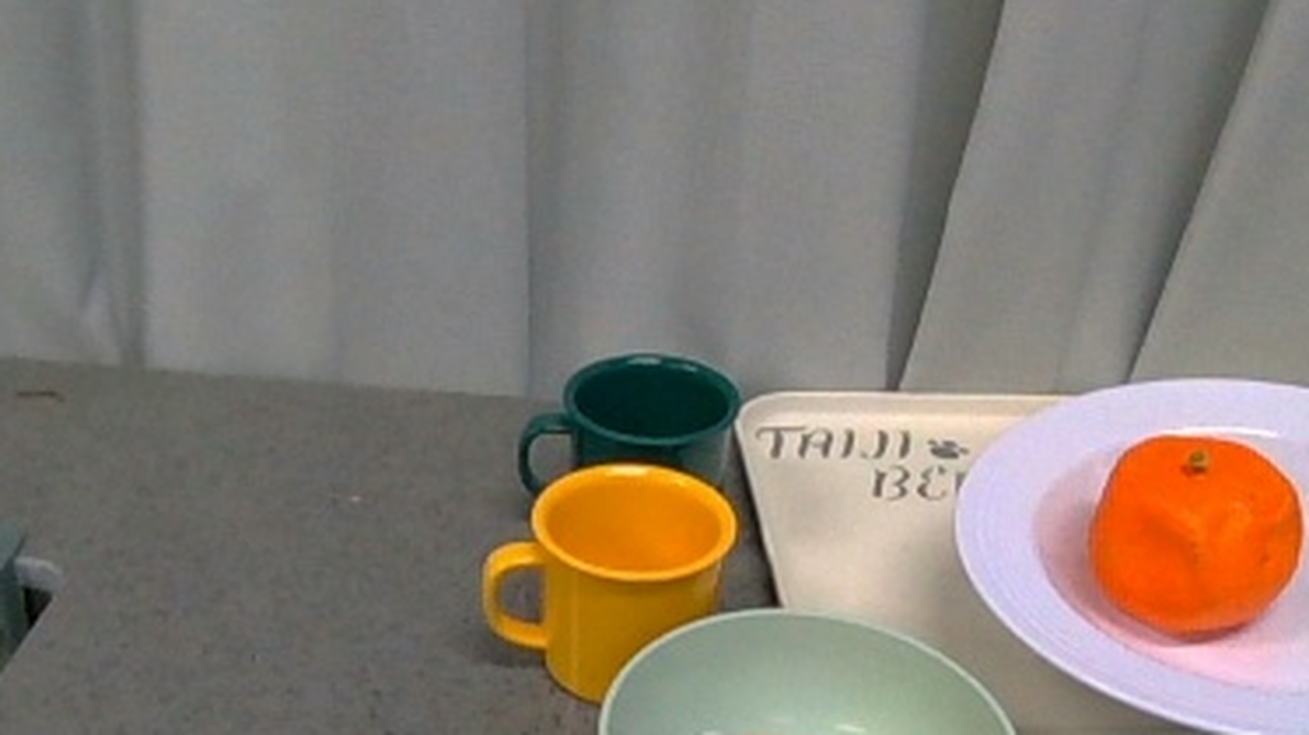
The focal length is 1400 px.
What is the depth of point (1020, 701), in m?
0.56
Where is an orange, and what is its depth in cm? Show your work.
Position in the image: (1198, 523)
Endpoints: (1090, 535), (1300, 535)
Span in the image = 1300 - 1090 = 210 px
Actual span: about 7.4 cm
Distance = focal length * actual span / span in the image = 1400 * 7.4 / 210 = 49.3 cm
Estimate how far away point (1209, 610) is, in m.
0.52
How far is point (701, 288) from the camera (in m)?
0.73
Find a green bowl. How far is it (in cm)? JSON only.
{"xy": [855, 691], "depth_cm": 50.3}
